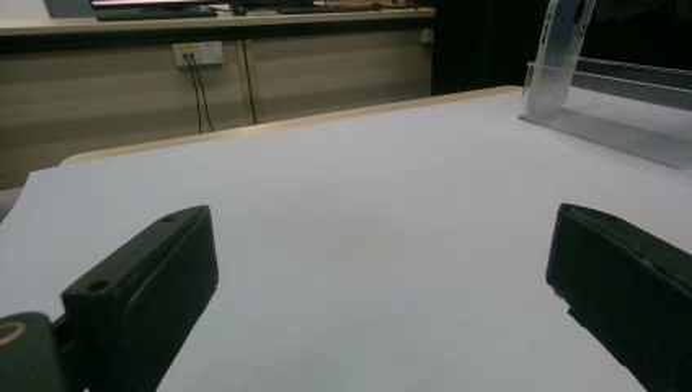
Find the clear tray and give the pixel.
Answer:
(612, 136)

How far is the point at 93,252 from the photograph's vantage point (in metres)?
0.24

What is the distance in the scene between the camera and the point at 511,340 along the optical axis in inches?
7.16

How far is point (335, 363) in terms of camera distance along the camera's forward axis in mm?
172

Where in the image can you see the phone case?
[562, 56]

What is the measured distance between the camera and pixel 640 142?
36.8 centimetres

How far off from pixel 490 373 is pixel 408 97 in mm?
1896

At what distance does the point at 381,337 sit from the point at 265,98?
1.48 m

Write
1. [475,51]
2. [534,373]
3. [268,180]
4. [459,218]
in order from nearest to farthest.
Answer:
1. [534,373]
2. [459,218]
3. [268,180]
4. [475,51]

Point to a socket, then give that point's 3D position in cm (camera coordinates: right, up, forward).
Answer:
(198, 54), at (-53.8, 51.7, 129.0)

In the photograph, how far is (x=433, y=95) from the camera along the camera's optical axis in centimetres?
150.0

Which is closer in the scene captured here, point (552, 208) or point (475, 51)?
point (552, 208)

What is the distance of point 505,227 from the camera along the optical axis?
0.27 meters

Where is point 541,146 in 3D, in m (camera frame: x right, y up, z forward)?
(0.222, 0.056, 0.399)

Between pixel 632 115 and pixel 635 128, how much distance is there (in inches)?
0.56

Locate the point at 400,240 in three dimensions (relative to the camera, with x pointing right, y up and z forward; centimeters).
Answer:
(4.0, -3.2, 25.4)

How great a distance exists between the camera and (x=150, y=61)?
123.4cm

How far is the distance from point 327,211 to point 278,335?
0.396 ft

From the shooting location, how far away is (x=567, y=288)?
8.5 cm

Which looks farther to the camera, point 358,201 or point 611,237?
point 358,201
